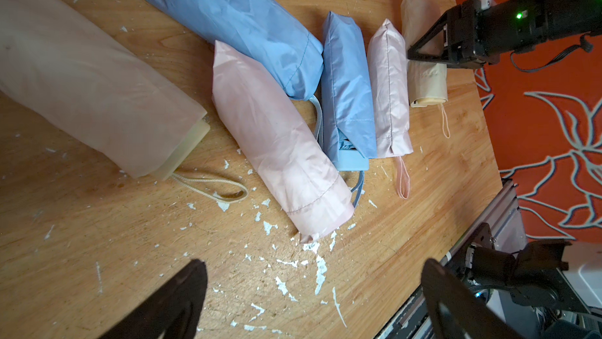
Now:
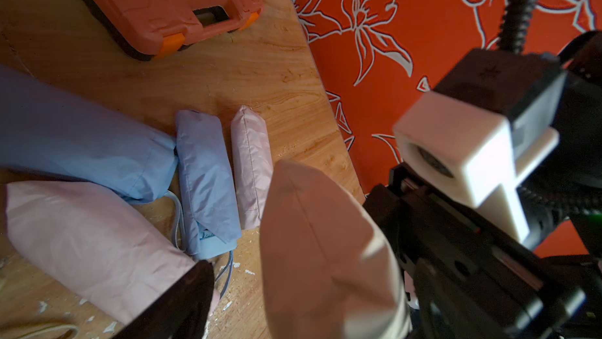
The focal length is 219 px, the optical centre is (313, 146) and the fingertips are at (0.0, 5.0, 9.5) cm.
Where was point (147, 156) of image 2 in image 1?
[303, 50]
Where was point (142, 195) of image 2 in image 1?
[294, 92]
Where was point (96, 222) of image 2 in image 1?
[269, 96]
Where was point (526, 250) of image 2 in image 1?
out of view
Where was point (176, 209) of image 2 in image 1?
[317, 117]
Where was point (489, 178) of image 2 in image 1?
out of view
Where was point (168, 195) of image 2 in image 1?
[313, 100]
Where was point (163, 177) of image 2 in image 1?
[314, 77]
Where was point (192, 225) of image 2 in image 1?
[333, 132]
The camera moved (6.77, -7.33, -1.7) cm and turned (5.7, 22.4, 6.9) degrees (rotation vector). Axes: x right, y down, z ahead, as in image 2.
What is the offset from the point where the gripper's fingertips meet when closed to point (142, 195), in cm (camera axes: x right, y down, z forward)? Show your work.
Same point in image 1: (294, 92)
Lens distortion: small, but non-square pixels can throw off triangulation
Depth by eye ≈ 23.2 cm
Right of the camera ≈ -18.2 cm
Down from the camera ≈ 4.9 cm
Offset = (right, down, depth) - fingertips = (-18.2, 4.9, 23.2) - (0.0, 5.0, 9.5) = (-18.2, -0.1, 13.7) cm
Between the fingers? no
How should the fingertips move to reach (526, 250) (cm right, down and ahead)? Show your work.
Same point in image 1: out of view, so can't triangulate
Depth by eye ≈ 10.1 cm
Right of the camera ≈ 9.9 cm
Down from the camera ≈ 4.5 cm
Offset = (right, down, depth) - fingertips = (9.9, 4.5, 10.1) - (0.0, 5.0, 9.5) = (9.9, -0.5, 0.6) cm
Between the fingers? no
